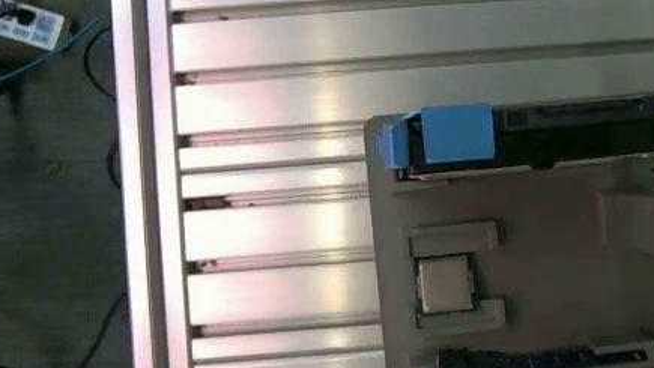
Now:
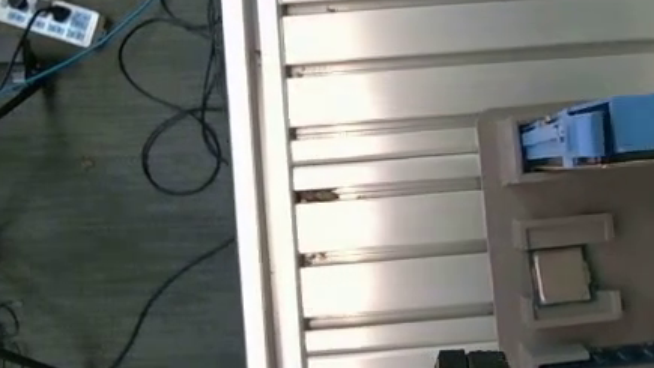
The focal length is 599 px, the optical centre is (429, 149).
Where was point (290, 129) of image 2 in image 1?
[180, 137]
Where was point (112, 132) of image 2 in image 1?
[77, 136]
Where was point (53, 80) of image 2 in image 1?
[18, 83]
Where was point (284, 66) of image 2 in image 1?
[174, 74]
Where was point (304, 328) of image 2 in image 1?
[192, 335]
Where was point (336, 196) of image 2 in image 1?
[226, 203]
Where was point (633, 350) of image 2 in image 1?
[518, 360]
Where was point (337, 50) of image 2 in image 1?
[229, 57]
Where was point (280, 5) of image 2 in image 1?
[171, 12]
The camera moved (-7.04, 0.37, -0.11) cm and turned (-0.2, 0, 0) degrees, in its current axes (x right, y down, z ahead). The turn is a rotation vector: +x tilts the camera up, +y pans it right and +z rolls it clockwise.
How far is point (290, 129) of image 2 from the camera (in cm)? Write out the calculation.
Match in image 1: (180, 137)
Lens distortion: small
Without the rotation = (180, 137) rotated by (0.2, 0, 0) degrees = (180, 135)
Disparity in x = 180 - 290 = -110 px
Pixels from centre = 180 - 429 = -249 px
Depth = (focal length * move right - pixels from centre * move ahead) / disparity = (599 * (-7.04) - (-249) * (-0.11)) / (-110) = (-4216.96 - 27.39) / (-110) = -4244.35 / (-110) = 38.6 cm
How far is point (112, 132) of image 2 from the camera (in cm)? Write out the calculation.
Match in image 1: (77, 136)
Lens distortion: small
Without the rotation = (77, 136) rotated by (0.2, 0, 0) degrees = (77, 134)
Disparity in x = 77 - 112 = -35 px
Pixels from centre = 77 - 429 = -352 px
Depth = (focal length * move right - pixels from centre * move ahead) / disparity = (599 * (-7.04) - (-352) * (-0.11)) / (-35) = (-4216.96 - 38.72) / (-35) = -4255.68 / (-35) = 121.6 cm
